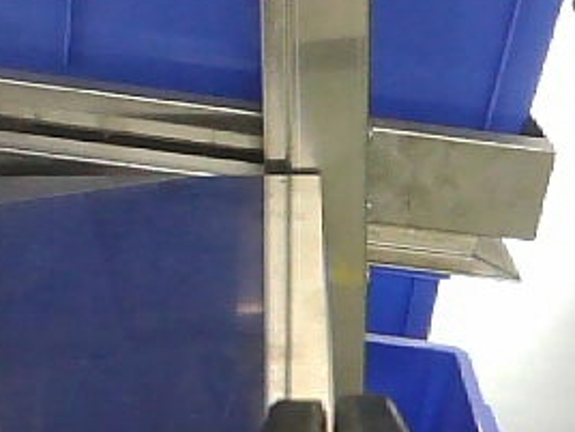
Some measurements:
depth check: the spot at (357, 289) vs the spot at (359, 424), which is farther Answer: the spot at (357, 289)
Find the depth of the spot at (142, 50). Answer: around 72cm
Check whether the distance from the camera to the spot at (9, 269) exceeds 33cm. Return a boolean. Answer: true
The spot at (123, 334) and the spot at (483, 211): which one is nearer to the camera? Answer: the spot at (123, 334)
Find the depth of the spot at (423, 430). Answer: around 129cm
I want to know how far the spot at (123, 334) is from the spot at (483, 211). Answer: around 33cm
